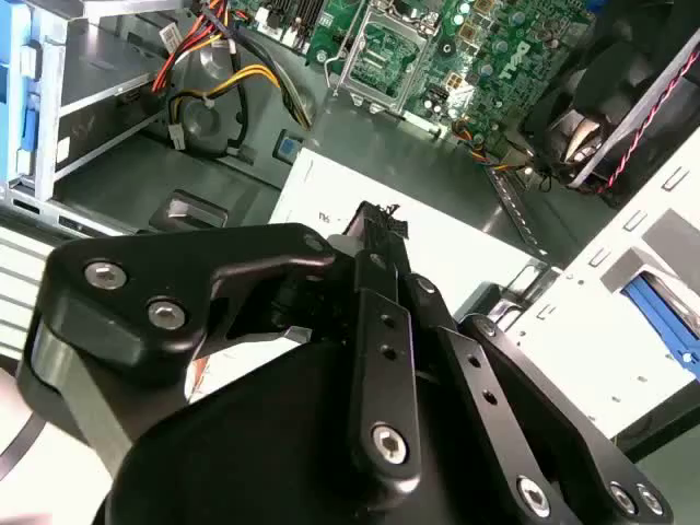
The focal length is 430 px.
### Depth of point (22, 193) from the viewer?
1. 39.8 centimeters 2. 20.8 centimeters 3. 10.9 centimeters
2

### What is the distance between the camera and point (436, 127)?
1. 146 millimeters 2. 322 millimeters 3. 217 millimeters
2

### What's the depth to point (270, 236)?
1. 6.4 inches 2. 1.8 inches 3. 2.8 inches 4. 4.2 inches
4

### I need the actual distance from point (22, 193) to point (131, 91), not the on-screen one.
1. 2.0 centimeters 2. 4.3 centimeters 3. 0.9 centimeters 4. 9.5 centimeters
4

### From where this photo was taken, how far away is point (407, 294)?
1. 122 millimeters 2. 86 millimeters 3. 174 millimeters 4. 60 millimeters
1

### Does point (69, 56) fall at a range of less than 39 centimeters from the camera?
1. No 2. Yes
2

